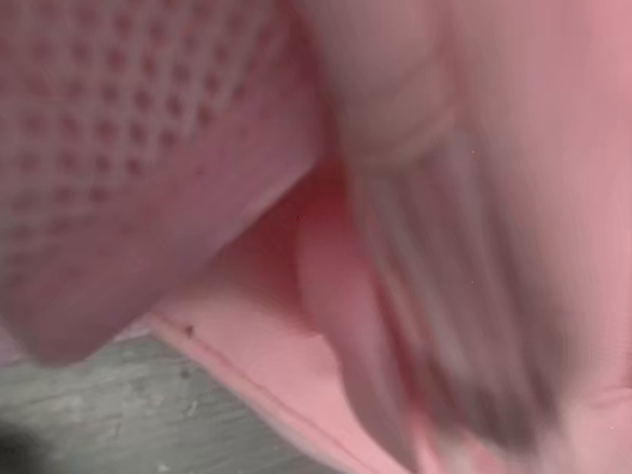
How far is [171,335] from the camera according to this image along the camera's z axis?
100 millimetres

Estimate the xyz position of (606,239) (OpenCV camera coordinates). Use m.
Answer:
(0.037, 0.000, 0.070)

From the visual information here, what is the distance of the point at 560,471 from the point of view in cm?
10.2

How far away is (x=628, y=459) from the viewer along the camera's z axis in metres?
0.114

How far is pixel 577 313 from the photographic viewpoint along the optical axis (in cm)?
7.7

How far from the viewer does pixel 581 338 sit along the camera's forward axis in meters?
0.081

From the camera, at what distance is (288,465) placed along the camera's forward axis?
0.466 feet

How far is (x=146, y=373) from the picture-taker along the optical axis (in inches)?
4.22

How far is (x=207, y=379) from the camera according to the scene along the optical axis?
0.117 metres

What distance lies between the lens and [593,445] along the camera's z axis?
10.3cm
